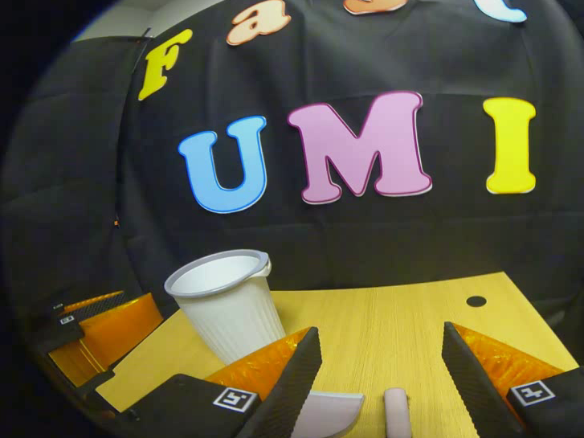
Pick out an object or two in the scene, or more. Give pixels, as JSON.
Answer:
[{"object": "bin", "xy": [225, 303]}, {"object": "wooden desk", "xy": [405, 319]}, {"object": "dustpan", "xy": [328, 416]}, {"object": "small lilac broom", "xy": [398, 430]}]

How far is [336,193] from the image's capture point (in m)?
0.47

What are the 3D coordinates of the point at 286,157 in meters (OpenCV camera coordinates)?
(-0.016, -0.134, 0.488)

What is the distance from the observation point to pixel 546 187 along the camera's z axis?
314mm

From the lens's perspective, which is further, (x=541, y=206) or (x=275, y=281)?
(x=275, y=281)

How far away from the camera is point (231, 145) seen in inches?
20.52

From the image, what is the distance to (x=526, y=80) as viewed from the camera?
260 mm

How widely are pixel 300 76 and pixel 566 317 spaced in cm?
97.8

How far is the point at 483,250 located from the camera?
40.6 centimetres

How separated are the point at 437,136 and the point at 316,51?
29.7cm

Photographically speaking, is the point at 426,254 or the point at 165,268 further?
the point at 165,268

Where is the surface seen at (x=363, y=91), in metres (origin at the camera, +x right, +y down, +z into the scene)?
(0.107, -0.257, 0.390)

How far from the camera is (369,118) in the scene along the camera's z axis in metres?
0.40

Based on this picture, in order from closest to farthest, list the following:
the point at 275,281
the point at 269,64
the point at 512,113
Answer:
the point at 512,113, the point at 269,64, the point at 275,281

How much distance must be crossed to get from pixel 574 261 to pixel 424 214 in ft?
1.46

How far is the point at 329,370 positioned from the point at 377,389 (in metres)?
0.10

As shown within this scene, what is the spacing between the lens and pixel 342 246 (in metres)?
0.50

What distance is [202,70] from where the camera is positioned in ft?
1.64
